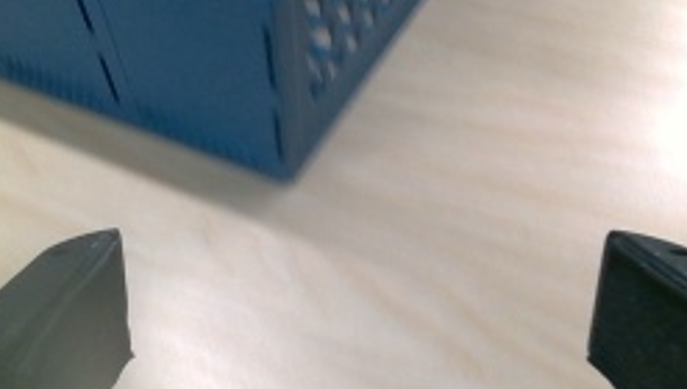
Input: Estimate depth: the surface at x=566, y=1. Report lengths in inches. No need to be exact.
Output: 13
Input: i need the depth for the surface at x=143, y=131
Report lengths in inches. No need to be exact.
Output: 10
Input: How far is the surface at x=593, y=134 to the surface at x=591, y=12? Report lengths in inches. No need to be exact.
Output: 4
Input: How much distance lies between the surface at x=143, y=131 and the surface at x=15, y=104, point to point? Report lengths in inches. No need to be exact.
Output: 3
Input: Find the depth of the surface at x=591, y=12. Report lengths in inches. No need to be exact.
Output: 13
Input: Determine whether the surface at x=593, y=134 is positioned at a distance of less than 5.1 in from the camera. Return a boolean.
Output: false
